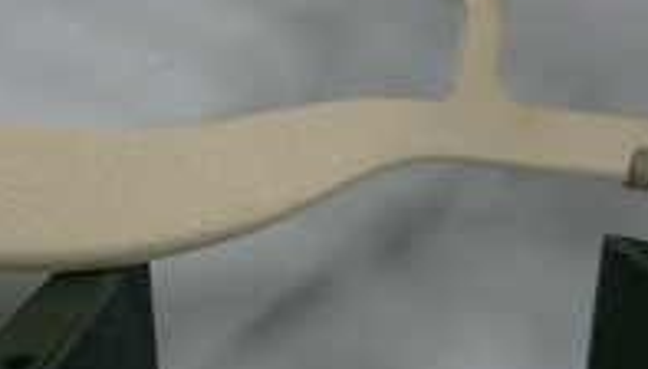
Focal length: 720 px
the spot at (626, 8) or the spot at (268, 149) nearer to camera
From the camera's viewpoint, the closer of the spot at (626, 8) and the spot at (268, 149) is the spot at (268, 149).

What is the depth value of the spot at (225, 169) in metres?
The z-distance from the camera to the spot at (225, 169) is 0.080 m.

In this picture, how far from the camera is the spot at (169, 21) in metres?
From the look of it, the spot at (169, 21) is 0.144 m from the camera.

